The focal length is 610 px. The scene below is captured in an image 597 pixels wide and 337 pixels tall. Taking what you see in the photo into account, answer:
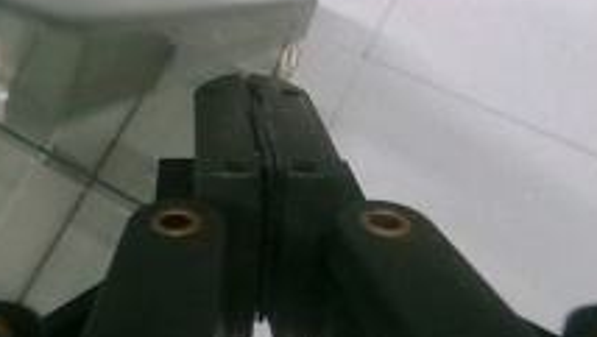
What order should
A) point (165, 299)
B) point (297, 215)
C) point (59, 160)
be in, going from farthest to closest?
point (59, 160) > point (297, 215) > point (165, 299)

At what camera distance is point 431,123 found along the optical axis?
0.708 ft

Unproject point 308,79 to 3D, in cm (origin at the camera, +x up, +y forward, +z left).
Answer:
(3.2, 21.9, -0.3)

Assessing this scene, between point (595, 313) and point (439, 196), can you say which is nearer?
point (595, 313)

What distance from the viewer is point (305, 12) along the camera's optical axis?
0.722 ft

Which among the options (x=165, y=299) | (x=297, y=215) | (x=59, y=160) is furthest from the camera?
(x=59, y=160)

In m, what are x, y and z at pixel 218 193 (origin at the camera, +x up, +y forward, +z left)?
(-0.003, 0.082, 0.011)

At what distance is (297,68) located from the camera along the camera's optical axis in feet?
0.722

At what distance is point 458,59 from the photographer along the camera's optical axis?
22.1cm

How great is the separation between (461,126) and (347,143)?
1.51 inches

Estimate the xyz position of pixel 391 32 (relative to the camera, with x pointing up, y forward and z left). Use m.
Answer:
(0.049, 0.223, -0.033)

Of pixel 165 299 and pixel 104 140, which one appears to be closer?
pixel 165 299

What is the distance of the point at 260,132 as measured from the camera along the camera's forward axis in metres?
0.095

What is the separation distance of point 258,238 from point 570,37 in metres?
0.178

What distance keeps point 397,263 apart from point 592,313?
0.063 feet

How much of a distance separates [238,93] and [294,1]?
0.355ft

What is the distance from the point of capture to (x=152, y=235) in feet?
0.231

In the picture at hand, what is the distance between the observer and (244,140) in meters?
0.092

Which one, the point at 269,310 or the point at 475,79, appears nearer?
the point at 269,310

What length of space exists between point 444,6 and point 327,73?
0.161ft

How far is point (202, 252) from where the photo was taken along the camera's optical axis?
69 millimetres

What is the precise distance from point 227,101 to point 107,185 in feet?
0.374

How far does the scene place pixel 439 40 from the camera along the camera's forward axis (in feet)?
0.730
